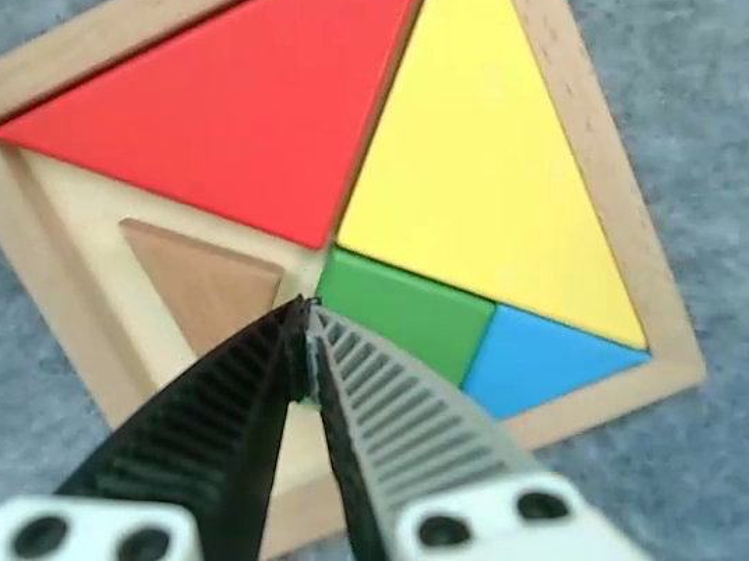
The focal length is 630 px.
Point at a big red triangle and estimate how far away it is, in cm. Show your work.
Position in the image: (241, 115)
Edge pixels: (216, 15), (328, 235)
Size in pixels = sqrt((328 - 216)^2 + (235 - 15)^2) = 247 px
Actual size ≈ 4.6 cm
Depth = focal length * actual size / size in pixels = 630 * 4.6 / 247 = 11.7 cm
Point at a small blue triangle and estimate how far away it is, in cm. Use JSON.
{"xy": [541, 360], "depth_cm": 12.9}
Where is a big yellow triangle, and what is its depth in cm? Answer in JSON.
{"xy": [479, 184], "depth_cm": 12.2}
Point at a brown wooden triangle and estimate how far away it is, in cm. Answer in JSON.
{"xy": [207, 282], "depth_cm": 12.9}
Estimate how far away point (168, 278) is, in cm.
13.0
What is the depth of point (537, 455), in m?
0.145
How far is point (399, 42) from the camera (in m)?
0.117
